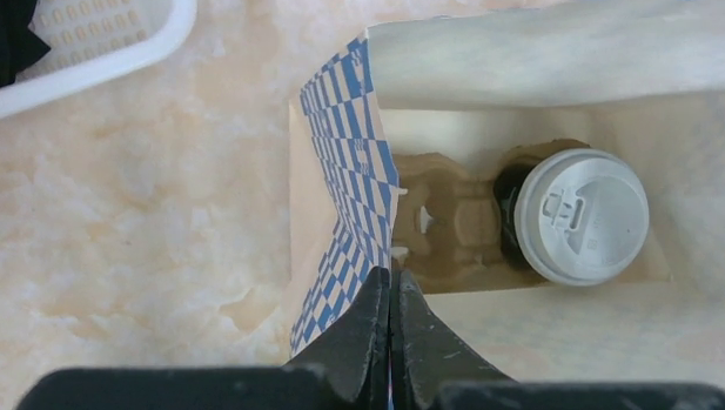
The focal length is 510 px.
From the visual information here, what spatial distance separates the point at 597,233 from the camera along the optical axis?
1.028ft

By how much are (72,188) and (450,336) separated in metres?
0.367

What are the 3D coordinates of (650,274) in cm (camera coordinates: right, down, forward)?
(21.3, 5.1, 36.1)

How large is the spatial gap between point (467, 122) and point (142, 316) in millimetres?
285

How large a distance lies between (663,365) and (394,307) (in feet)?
0.749

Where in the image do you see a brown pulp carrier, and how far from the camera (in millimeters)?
(447, 233), 376 millimeters

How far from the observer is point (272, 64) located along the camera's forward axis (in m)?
0.400

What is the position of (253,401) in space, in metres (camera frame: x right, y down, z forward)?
(-0.007, 0.012, 0.032)

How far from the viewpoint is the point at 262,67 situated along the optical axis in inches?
15.70

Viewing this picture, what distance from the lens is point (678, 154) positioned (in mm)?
324

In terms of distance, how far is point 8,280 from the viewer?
1.223ft

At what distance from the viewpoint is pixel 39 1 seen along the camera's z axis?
36.9 centimetres

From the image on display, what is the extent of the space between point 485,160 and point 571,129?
7.7 cm

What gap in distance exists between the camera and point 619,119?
0.370 m

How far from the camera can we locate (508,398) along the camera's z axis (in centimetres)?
3.1

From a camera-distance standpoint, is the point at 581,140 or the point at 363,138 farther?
the point at 581,140

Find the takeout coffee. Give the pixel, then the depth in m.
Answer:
(581, 215), 0.312 m

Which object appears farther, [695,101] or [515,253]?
[515,253]

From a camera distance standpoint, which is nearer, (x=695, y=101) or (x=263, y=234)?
(x=695, y=101)
